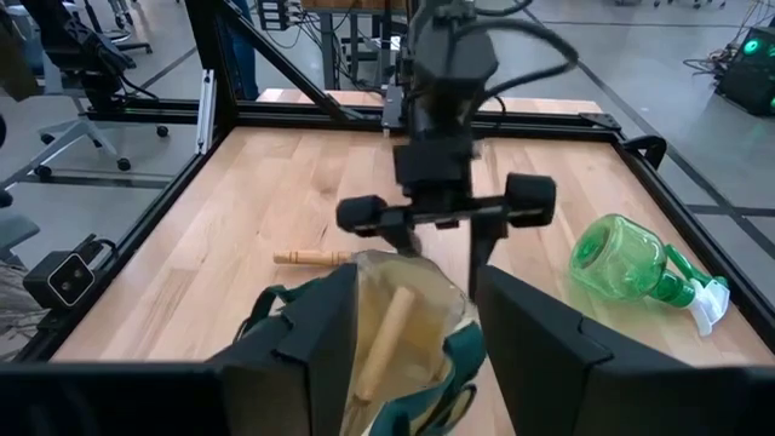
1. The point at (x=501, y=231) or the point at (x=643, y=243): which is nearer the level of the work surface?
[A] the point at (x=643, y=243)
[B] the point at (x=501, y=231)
[A] the point at (x=643, y=243)
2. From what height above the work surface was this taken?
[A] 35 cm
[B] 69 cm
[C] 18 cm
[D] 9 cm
[A] 35 cm
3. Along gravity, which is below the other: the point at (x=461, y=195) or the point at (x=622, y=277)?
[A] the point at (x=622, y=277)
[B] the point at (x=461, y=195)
[A] the point at (x=622, y=277)
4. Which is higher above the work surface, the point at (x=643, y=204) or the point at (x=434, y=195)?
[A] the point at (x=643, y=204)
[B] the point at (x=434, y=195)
[B] the point at (x=434, y=195)
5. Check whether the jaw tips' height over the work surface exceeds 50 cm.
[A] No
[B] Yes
[A] No
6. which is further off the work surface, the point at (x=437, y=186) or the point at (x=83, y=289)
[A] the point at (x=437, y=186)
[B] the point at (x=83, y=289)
[A] the point at (x=437, y=186)
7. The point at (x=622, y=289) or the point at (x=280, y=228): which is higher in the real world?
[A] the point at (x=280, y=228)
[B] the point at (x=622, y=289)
[B] the point at (x=622, y=289)
